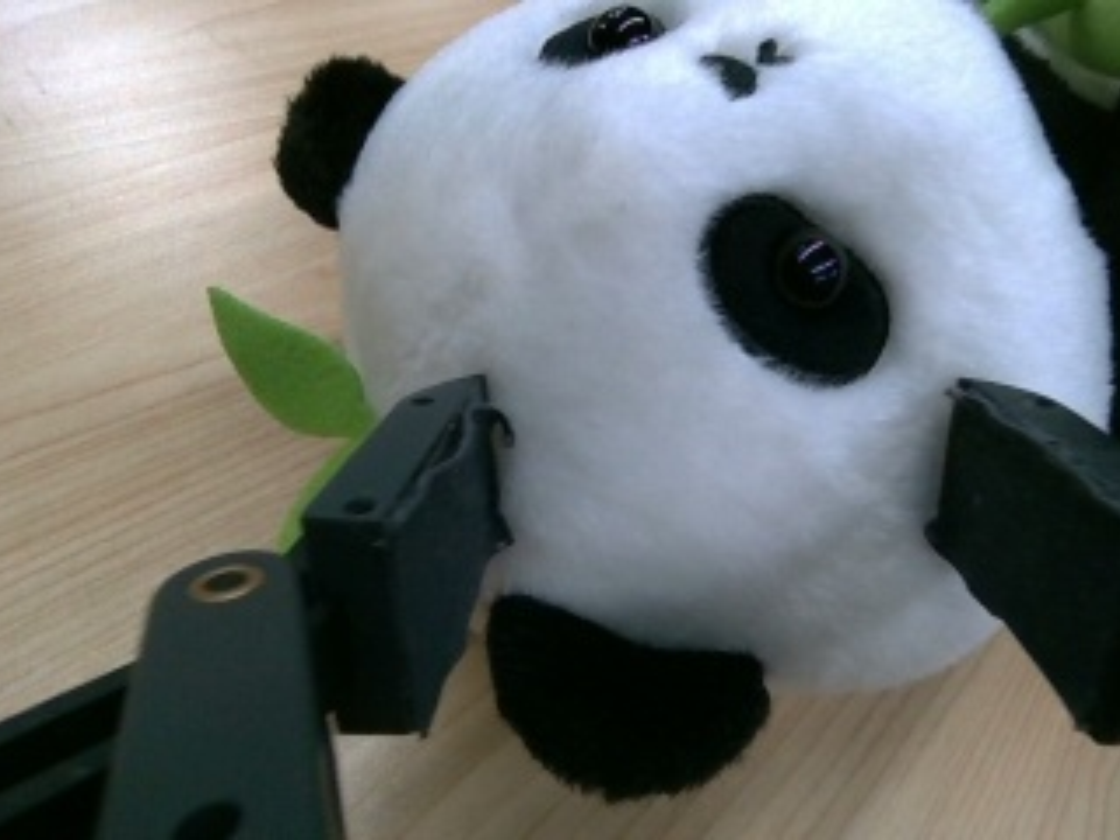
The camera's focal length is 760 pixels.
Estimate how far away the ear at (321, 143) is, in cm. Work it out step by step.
Actual span ≈ 2.9 cm
Opposite edges: (294, 204), (361, 58)
Span in the image = √((361 − 294)² + (204 − 58)²) = 161 px
Distance = focal length × actual span ÷ span in the image = 760 × 2.9 ÷ 161 = 13.7 cm
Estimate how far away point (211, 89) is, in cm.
21.6
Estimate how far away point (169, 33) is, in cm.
22.5
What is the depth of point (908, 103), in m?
0.10
